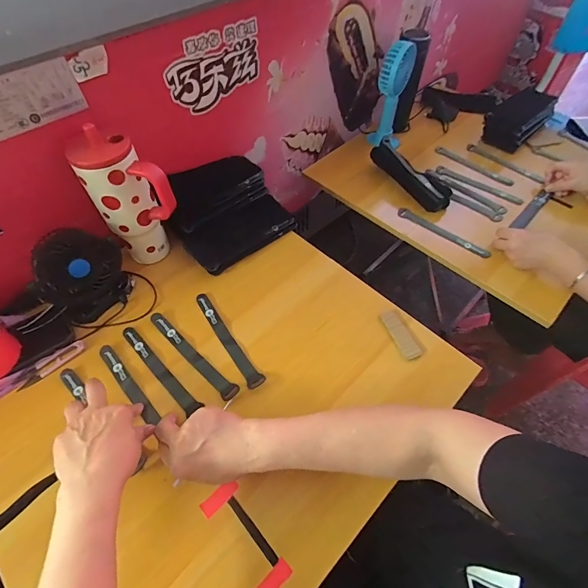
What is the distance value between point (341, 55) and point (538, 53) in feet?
2.90

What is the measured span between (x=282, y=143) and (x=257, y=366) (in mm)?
532

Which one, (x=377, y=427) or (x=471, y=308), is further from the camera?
(x=471, y=308)

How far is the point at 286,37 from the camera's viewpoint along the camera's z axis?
62.9cm

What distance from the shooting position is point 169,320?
1.854 feet

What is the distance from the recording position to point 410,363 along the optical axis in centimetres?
52.1

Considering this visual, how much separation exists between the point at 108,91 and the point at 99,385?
15.76 inches

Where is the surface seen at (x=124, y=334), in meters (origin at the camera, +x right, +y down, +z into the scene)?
(-0.268, 0.063, 0.551)

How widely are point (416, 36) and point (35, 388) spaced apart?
0.98 m

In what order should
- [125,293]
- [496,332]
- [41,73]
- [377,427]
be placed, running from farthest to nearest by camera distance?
[496,332] → [125,293] → [41,73] → [377,427]

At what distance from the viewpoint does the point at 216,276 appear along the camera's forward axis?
618mm

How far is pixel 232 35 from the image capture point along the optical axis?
0.56 meters

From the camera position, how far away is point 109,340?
54.3cm

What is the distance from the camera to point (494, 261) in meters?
0.69

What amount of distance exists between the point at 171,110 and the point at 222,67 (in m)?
0.11

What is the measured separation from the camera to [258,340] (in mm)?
551

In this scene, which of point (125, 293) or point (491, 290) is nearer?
point (125, 293)

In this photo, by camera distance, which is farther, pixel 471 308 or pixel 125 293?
pixel 471 308

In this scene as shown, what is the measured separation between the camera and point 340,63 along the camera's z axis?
0.76 metres

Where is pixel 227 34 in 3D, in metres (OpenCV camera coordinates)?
(-0.105, -0.414, 0.556)

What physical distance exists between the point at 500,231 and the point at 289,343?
481mm

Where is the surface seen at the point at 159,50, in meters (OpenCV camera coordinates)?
(-0.194, -0.351, 0.505)

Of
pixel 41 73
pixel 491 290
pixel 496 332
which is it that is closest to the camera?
pixel 41 73
